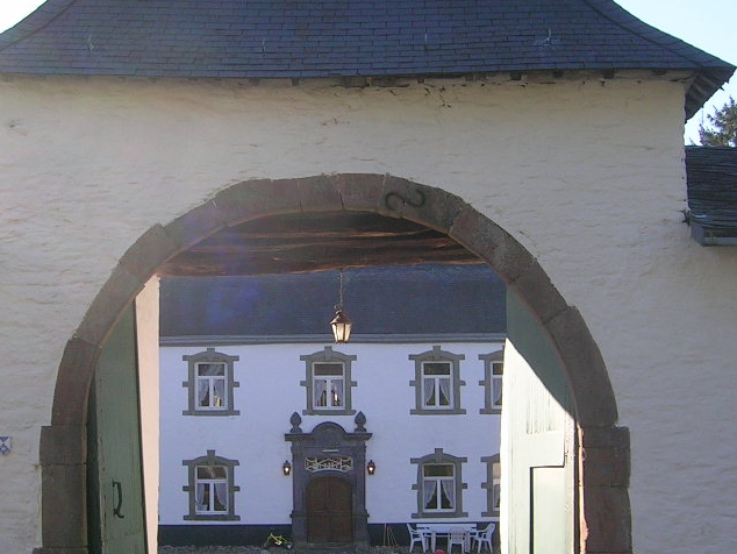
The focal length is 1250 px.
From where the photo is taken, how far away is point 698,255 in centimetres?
858

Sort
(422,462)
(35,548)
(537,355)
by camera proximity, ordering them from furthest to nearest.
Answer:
(422,462) > (537,355) > (35,548)

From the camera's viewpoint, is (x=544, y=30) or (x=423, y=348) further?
(x=423, y=348)

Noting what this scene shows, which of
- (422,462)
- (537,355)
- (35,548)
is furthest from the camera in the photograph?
(422,462)

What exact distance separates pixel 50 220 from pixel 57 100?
85 cm

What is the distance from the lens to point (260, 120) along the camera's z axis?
876cm

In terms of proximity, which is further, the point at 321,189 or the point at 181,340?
the point at 181,340

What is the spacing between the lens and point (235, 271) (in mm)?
11246

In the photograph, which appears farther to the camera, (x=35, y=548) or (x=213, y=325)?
(x=213, y=325)

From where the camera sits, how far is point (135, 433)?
10.4 metres

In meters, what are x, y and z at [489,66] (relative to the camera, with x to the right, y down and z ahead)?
(0.82, -1.42, 8.56)

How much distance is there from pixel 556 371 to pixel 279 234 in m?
2.45

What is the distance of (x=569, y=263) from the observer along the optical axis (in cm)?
858

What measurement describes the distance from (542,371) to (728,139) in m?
32.7

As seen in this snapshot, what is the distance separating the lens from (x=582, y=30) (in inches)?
351

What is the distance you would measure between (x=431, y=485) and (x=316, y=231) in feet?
66.9

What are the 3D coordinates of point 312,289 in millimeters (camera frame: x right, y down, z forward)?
(-1405, 306, 31054)

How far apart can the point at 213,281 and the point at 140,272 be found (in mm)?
22776

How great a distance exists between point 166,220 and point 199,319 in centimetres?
2186

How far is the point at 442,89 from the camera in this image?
8.73 m

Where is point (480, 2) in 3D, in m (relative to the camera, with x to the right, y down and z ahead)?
(0.82, -2.00, 9.26)

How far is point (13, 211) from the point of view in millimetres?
8624

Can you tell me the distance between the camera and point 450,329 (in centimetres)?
2988
